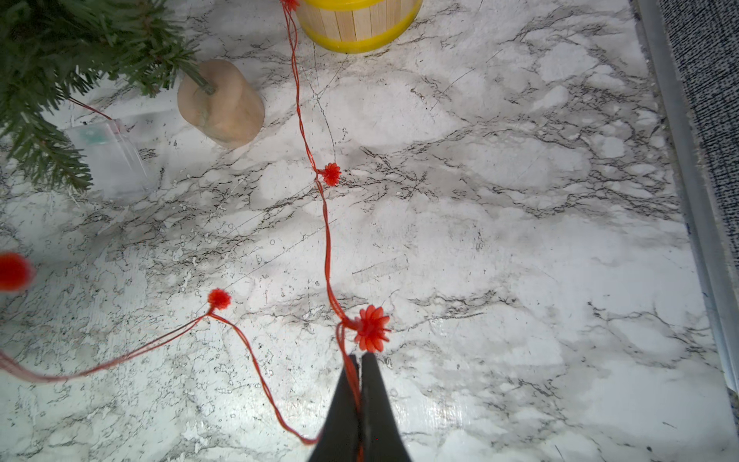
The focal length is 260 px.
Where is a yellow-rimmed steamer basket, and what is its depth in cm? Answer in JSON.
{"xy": [350, 26], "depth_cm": 27.6}
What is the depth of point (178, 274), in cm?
29.2
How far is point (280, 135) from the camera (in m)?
0.31
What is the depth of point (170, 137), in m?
0.33
